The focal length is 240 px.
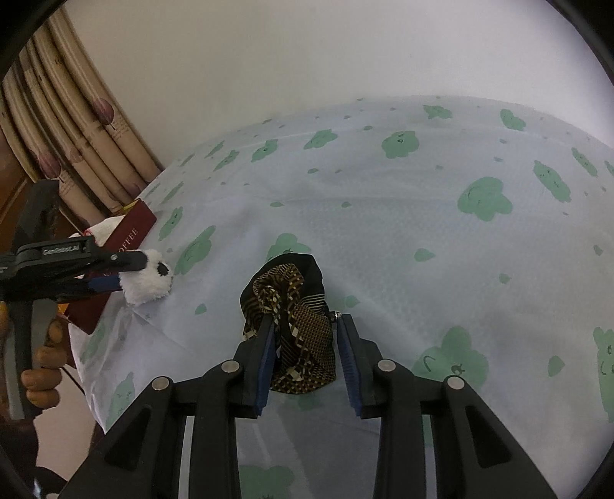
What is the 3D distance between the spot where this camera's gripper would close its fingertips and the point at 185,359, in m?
0.101

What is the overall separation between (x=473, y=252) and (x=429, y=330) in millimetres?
62

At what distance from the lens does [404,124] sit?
0.257 meters

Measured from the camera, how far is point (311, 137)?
315mm

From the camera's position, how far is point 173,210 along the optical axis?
1.108 feet

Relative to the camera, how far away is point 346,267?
0.155 metres

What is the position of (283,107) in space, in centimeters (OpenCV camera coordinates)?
(-4.8, -33.3, 44.2)

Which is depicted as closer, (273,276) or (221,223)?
(273,276)

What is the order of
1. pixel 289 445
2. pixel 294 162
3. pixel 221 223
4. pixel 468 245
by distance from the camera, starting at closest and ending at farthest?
1. pixel 289 445
2. pixel 468 245
3. pixel 221 223
4. pixel 294 162

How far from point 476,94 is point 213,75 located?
1.825 feet

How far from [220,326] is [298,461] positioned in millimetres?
107

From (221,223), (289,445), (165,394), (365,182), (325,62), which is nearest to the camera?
(165,394)

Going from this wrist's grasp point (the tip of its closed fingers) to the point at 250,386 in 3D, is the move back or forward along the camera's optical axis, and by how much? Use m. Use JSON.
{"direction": "back", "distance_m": 0.061}

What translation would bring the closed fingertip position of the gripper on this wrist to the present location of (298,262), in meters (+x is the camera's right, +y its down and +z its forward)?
(-0.005, -0.035, 0.002)

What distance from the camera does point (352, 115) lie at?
0.326 metres

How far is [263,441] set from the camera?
0.098m

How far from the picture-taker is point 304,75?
1.181ft

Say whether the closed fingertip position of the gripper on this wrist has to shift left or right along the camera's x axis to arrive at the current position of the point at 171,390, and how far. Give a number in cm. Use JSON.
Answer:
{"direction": "left", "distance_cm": 4.5}

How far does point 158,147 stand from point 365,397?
3.234 feet

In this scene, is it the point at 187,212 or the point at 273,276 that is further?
the point at 187,212

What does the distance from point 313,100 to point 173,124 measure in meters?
0.489

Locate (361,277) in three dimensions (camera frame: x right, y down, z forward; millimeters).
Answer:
(36, 12, 145)

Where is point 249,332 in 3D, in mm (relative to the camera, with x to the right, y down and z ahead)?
(-30, 40, 120)

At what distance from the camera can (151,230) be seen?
0.331 meters

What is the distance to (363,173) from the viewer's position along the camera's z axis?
0.705 ft

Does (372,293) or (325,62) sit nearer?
(372,293)

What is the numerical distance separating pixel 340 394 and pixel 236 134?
557mm
